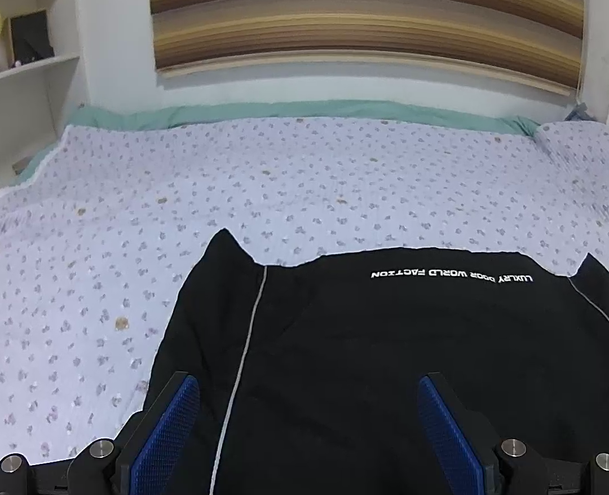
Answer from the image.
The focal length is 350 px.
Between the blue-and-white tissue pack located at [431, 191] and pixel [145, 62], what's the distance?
Can't see any blue-and-white tissue pack.
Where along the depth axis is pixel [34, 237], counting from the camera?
61.0 centimetres.
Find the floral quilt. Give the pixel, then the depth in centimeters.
[92, 247], 56.6 centimetres
